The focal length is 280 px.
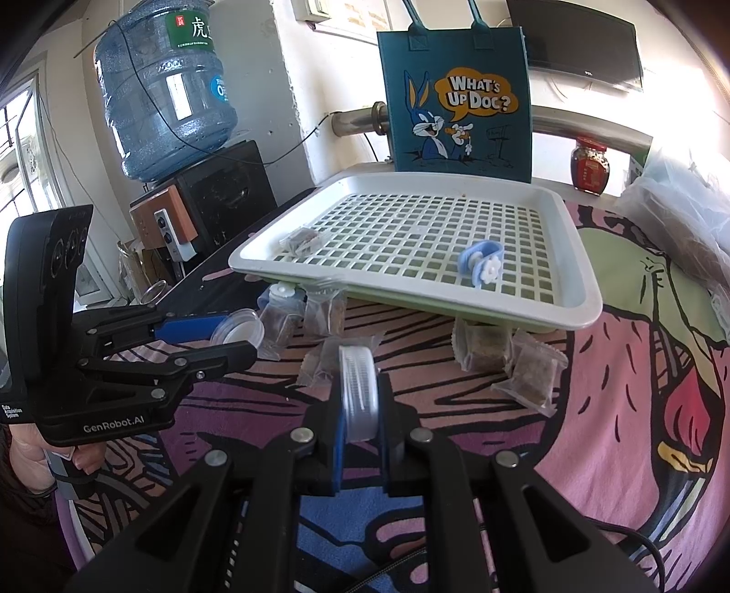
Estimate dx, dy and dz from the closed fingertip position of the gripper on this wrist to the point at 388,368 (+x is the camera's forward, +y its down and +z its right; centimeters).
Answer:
(4.2, 0.1, 1.5)

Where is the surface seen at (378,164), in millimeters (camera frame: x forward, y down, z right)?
(562, -317, 37)

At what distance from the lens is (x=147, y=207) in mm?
381

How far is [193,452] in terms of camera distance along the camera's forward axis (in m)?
0.140

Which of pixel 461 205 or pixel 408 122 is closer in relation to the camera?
pixel 461 205

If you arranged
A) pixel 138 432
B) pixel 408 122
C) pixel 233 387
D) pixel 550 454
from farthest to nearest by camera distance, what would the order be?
pixel 408 122 > pixel 233 387 > pixel 550 454 > pixel 138 432

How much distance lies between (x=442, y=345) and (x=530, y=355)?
59mm

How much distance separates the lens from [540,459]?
0.106 m

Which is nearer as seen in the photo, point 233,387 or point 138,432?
point 138,432

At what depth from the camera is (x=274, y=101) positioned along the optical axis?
43.9cm

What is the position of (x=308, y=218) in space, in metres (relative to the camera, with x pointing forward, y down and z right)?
(0.336, -0.113, -0.067)

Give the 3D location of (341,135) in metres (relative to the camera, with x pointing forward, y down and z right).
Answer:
(0.569, -0.407, -0.048)

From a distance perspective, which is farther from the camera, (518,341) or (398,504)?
(518,341)

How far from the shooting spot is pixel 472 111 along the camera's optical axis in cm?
35.7

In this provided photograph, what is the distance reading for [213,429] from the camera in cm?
15.3

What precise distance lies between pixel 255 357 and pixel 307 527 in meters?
0.103

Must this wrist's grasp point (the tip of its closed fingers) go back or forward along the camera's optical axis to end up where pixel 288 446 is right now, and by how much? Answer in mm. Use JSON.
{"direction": "back", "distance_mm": 57}

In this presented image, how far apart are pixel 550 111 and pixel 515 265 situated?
17.23 inches

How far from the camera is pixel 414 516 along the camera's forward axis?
0.101 m

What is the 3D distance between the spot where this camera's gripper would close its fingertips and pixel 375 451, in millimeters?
38

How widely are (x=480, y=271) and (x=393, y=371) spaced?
0.309ft

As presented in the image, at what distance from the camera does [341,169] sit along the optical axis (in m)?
0.616

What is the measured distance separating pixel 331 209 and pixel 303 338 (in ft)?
0.731

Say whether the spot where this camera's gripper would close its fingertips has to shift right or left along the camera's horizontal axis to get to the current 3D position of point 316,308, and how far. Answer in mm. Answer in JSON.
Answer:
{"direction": "left", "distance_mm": 31}

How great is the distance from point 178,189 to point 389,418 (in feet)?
1.526

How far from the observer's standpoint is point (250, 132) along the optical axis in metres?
0.511

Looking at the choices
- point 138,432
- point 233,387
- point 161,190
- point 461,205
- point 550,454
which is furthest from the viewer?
point 161,190
